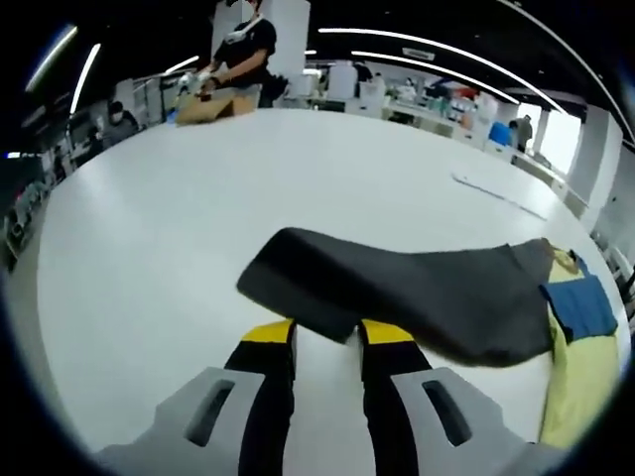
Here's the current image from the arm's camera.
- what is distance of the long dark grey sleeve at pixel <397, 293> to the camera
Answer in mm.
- ~142mm
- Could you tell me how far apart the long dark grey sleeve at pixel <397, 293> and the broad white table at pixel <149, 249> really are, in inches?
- ~9.4in
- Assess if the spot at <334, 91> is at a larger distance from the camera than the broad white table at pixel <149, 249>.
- yes
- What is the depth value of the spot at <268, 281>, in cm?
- ~14.9cm
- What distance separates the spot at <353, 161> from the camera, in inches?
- ~15.0in
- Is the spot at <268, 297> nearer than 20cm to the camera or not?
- yes
